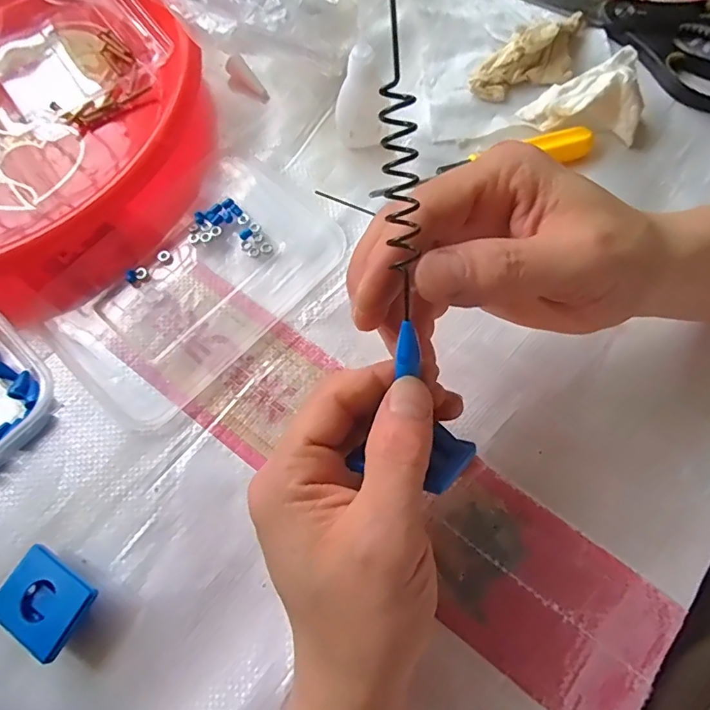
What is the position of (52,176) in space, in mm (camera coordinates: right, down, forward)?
(-201, -118, 334)

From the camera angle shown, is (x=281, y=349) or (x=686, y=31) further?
(x=686, y=31)

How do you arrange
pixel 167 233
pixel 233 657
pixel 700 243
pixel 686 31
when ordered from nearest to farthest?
pixel 700 243 < pixel 233 657 < pixel 167 233 < pixel 686 31

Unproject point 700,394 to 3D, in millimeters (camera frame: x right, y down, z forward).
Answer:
(189, 22, 275)

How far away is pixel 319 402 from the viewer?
19.4 cm

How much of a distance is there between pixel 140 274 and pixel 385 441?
0.206m

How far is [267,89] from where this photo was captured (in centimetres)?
36.2

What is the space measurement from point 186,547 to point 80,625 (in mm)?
58

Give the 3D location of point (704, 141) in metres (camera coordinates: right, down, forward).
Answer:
(0.232, -0.142, 0.334)

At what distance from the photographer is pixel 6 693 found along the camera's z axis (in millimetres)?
237

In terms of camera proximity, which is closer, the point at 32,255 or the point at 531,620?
the point at 531,620

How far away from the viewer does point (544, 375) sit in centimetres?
28.2

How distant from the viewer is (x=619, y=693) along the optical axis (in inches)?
8.89

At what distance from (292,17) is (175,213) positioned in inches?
5.86

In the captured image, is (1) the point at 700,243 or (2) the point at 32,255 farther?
(2) the point at 32,255

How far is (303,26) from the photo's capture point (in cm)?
33.0

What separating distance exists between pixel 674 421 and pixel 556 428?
0.064 meters

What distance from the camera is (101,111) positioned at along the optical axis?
0.350 m

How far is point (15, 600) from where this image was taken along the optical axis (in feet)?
0.781

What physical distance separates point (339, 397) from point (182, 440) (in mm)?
124

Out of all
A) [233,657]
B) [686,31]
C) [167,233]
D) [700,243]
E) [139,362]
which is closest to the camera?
[700,243]

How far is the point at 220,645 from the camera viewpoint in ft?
0.785

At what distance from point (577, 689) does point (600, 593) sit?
43 millimetres
